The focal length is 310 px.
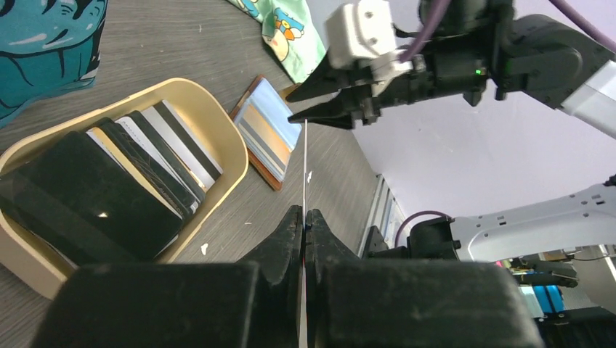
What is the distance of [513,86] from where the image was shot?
27.3cm

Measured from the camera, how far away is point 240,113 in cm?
37.1

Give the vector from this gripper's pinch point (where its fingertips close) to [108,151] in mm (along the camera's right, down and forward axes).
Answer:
(-119, -33, 40)

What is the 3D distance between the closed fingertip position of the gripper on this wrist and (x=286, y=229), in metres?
0.041

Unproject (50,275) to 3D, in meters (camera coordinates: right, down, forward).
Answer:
(-0.123, 0.047, 0.148)

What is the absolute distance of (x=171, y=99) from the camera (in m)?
0.280

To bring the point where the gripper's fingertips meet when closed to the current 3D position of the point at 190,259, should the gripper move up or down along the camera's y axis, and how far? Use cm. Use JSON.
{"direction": "down", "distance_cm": 5.2}

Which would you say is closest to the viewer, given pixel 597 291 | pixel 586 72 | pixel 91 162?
pixel 91 162

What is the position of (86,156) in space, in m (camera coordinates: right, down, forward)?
(-0.129, -0.011, 0.181)

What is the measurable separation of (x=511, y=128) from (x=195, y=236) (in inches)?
26.11

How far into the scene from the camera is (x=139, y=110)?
0.811 ft

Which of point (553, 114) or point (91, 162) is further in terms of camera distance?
point (553, 114)

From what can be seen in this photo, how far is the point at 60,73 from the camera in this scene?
5.44 inches

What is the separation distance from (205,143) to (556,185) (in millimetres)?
738

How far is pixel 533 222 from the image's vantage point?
15.69 inches

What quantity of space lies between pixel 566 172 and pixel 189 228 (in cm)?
76.5

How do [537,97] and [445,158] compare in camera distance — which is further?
[445,158]

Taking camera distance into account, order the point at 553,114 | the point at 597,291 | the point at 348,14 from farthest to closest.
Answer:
the point at 597,291 > the point at 553,114 > the point at 348,14

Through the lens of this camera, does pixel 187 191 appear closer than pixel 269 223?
Yes

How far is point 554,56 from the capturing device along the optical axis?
25.5cm

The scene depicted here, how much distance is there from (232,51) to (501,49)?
1.046 feet

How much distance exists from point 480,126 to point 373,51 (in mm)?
550

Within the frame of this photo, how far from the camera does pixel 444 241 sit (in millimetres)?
448

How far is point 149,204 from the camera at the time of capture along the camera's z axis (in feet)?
0.649

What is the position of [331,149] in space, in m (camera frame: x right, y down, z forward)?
(0.044, -0.049, 0.588)

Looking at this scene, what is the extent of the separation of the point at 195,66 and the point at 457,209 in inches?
26.58

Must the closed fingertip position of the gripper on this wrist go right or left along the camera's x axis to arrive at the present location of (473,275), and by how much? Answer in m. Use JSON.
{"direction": "right", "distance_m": 0.020}
